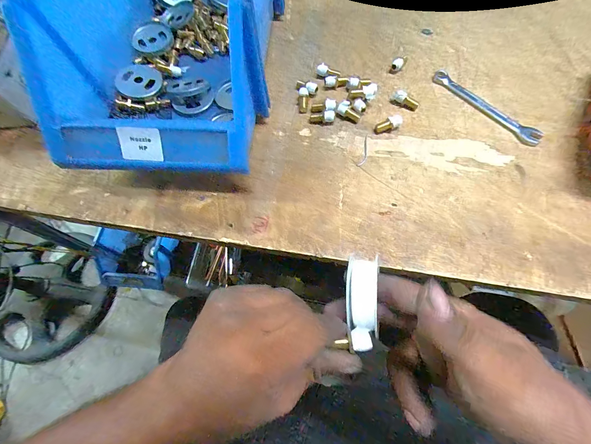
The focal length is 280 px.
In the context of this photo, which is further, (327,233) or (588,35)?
(588,35)

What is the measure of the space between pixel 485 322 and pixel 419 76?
1.010 ft

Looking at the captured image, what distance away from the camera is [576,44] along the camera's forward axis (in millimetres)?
358

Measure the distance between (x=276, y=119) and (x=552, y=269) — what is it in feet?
0.992

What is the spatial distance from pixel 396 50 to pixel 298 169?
227 mm

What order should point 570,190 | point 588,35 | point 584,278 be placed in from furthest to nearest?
1. point 588,35
2. point 570,190
3. point 584,278

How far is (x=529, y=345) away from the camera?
5.86 inches

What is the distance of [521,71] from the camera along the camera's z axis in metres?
0.344

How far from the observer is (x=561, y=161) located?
0.284 meters

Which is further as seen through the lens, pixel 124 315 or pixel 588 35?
pixel 124 315

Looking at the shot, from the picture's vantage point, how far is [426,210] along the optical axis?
268 millimetres

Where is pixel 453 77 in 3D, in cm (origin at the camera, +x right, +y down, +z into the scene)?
(19.3, -17.6, 34.3)

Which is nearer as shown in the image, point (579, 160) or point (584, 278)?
point (584, 278)

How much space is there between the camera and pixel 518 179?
277 millimetres

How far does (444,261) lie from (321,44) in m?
0.321

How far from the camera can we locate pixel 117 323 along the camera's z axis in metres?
1.066

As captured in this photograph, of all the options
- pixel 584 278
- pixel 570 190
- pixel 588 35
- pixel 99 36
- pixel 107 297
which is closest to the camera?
pixel 584 278

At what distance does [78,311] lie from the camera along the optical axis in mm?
1031

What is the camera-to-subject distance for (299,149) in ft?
1.016

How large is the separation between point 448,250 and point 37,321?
1387 mm

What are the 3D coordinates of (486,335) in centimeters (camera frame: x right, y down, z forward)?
(9.8, 5.8, 14.4)

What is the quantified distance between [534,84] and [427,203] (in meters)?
0.220

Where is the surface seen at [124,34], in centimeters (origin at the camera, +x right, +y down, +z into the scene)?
(-20.7, -22.7, 34.0)
